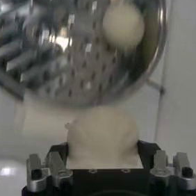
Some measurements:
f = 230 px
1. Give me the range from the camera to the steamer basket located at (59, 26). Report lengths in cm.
Approximately 35.9 cm
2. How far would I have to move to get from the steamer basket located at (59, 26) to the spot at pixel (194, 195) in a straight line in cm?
Approximately 30.1 cm
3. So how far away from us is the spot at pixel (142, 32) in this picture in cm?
Approximately 38.7 cm
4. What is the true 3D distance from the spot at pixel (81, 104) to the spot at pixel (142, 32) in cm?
Approximately 17.4 cm
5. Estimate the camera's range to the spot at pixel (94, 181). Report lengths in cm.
Approximately 15.3 cm
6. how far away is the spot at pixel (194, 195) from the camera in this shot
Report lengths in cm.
Approximately 14.3 cm
